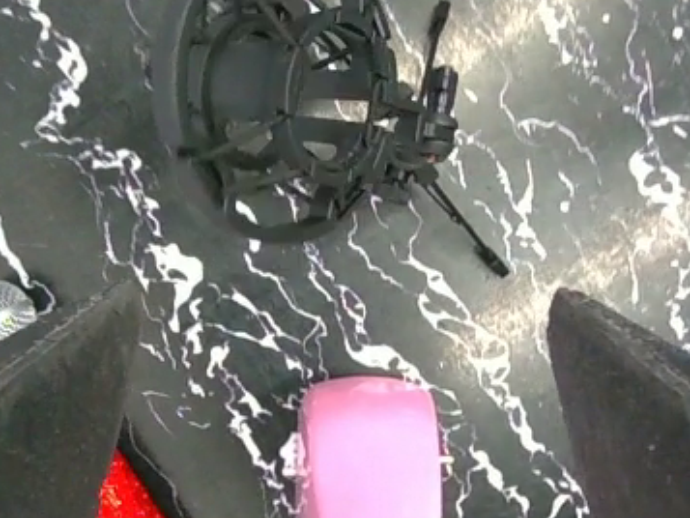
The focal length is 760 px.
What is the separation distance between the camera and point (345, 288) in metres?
0.499

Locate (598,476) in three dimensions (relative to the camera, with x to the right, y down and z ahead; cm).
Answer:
(4.0, 3.5, 12.2)

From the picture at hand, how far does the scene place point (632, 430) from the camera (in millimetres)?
107

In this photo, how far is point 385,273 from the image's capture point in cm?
49.9

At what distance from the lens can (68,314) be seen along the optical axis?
0.404 ft

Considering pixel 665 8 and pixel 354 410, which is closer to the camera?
pixel 354 410

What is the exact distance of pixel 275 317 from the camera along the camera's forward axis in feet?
1.641

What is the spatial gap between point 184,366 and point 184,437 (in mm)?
48

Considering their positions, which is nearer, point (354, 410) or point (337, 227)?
point (354, 410)

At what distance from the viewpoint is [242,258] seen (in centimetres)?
49.7

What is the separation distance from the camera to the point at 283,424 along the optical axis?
1.662ft

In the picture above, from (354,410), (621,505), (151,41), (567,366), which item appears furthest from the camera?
(151,41)

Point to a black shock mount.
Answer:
(288,91)

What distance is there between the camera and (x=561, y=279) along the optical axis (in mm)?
501

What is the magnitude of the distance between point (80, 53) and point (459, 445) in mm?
357

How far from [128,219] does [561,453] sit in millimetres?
325

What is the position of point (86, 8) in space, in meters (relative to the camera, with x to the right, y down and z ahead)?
(-0.168, -0.162, 0.481)

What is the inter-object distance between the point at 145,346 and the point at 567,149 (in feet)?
1.001
